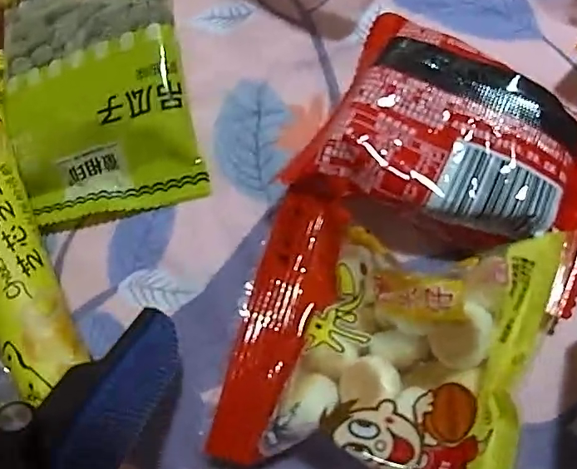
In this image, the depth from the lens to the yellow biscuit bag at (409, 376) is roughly 101 mm.
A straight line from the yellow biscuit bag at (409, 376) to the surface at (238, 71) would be 112 mm long.
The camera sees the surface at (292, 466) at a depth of 124 mm.
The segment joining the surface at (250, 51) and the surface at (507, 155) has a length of 95 mm.
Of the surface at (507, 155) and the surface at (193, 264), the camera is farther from the surface at (193, 264).
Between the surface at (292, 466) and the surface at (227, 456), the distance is 21 mm.
